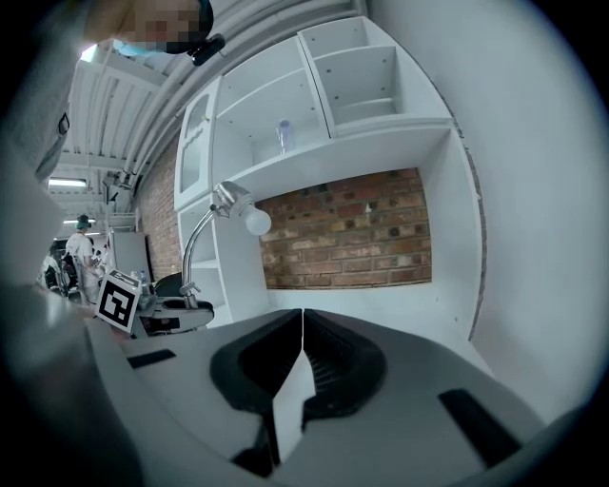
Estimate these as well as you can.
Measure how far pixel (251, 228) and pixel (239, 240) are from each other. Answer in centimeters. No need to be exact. 31 centimeters
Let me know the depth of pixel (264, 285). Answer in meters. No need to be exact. 0.62 meters
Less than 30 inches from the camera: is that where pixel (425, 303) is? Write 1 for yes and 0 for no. 1
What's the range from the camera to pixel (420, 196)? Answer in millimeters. 459 millimeters
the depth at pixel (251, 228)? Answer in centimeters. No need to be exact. 26 centimeters
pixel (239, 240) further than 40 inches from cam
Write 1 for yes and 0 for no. 0
